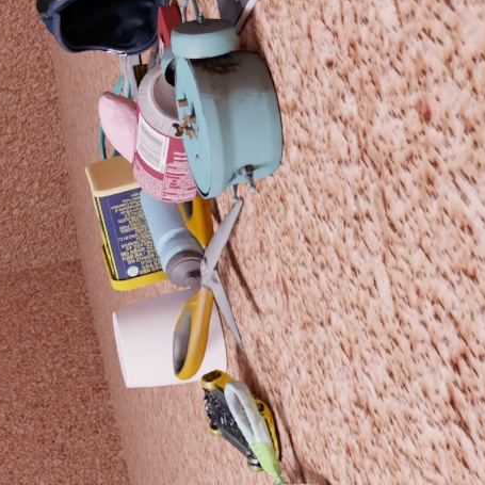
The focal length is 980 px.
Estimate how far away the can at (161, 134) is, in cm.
69.6
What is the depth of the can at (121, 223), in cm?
102.4
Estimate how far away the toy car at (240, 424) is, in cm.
73.4
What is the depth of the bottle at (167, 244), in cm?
89.7
